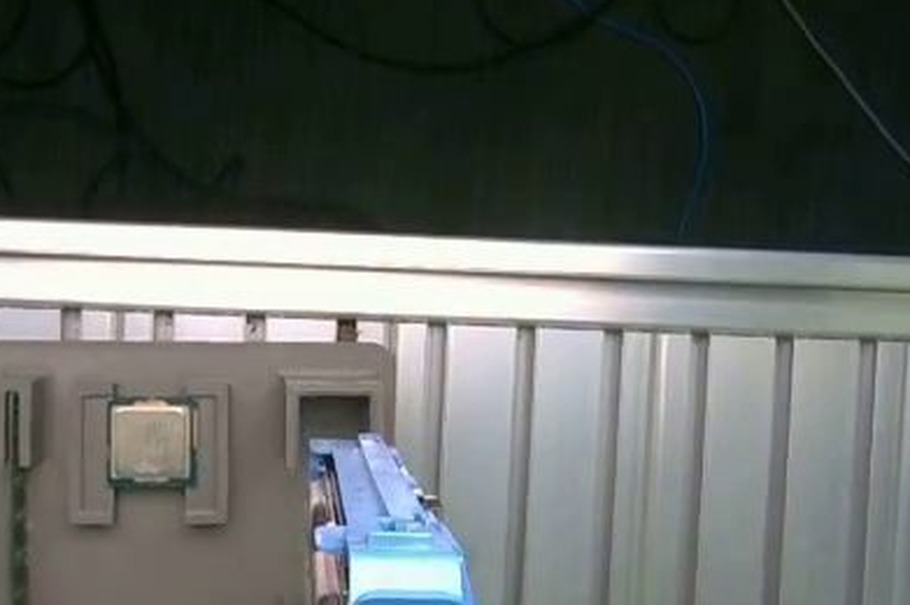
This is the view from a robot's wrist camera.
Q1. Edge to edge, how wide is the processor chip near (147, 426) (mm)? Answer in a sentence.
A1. The processor chip near (147, 426) measures 34mm across.

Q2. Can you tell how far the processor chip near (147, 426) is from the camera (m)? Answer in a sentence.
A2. The processor chip near (147, 426) is at a depth of 0.381m.

